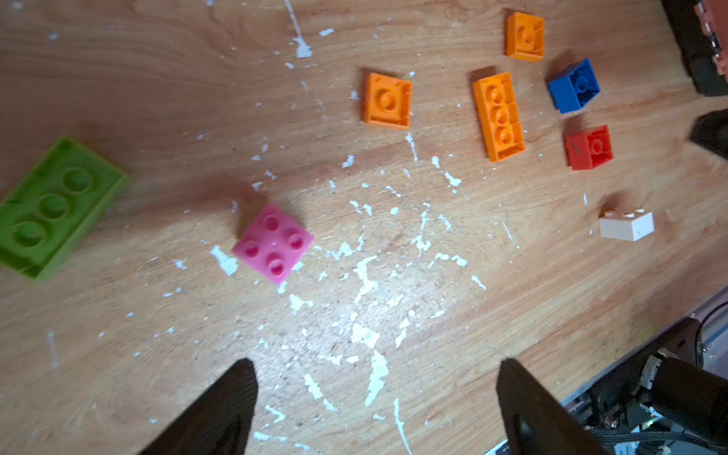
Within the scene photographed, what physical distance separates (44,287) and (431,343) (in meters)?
0.252

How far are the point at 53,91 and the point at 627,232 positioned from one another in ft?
1.476

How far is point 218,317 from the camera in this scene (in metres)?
0.197

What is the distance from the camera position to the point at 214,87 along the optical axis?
0.181m

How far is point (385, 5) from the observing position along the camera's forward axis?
20.9 centimetres

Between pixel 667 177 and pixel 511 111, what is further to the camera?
pixel 667 177

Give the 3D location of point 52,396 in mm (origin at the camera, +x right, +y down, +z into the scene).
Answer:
(-170, 86, 175)

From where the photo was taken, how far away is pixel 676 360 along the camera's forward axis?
335mm

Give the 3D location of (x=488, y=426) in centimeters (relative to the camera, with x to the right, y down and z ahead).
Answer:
(11.7, 17.2, 28.3)

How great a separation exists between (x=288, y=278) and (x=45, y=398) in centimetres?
13.8

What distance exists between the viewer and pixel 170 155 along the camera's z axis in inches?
7.02

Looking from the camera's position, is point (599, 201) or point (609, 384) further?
point (609, 384)

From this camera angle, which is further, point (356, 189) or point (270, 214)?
point (356, 189)

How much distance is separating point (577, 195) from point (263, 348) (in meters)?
0.317

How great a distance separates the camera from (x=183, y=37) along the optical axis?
0.568 feet

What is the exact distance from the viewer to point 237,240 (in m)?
0.196

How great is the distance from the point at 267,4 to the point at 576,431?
0.785 ft

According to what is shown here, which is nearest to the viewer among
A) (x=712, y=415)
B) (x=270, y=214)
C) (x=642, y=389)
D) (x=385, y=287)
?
(x=270, y=214)

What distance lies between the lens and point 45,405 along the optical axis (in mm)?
174

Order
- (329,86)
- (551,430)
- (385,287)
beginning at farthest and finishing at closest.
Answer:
(385,287) → (329,86) → (551,430)

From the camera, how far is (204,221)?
18.8 centimetres

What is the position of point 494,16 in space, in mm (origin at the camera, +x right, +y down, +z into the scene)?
(113, -171, 241)

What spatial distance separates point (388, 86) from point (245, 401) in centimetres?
19.0
